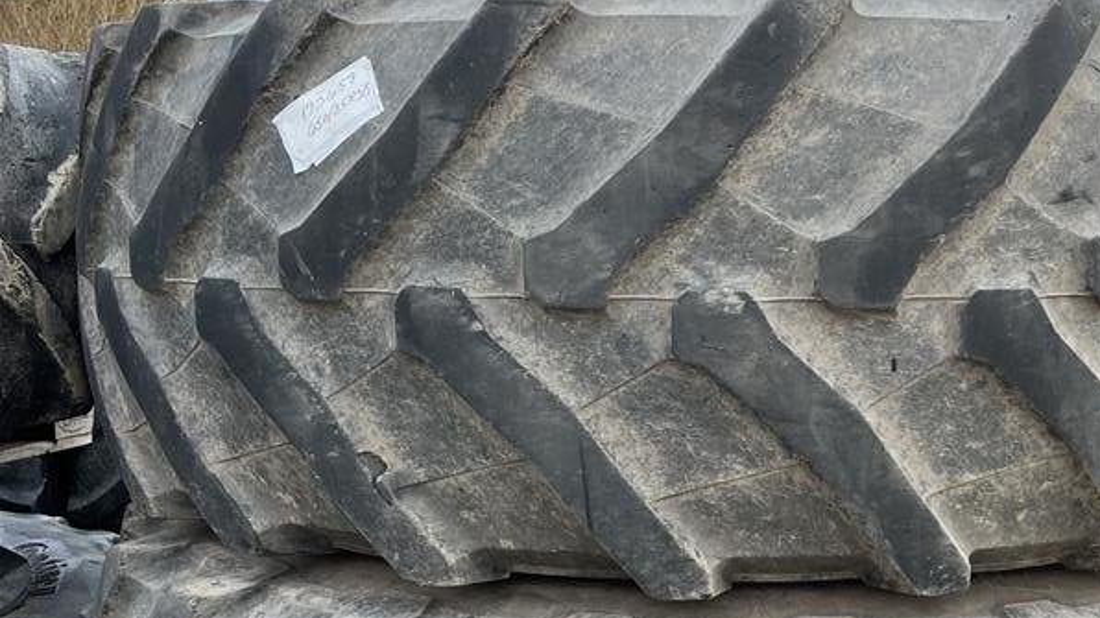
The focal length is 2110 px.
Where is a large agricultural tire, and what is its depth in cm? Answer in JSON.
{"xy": [741, 273], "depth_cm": 270.7}
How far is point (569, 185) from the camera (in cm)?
272.6
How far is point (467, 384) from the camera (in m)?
2.781
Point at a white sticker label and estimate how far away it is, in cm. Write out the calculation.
Pixel: (329, 113)
Edge pixels: (288, 154), (373, 74)
Size in pixels = √((373 − 288)² + (154 − 74)²) = 117 px
Real size ≈ 15.9 cm
Depth = focal length × real size / size in pixels = 2110 × 15.9 / 117 = 286.7 cm
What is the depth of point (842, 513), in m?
2.797
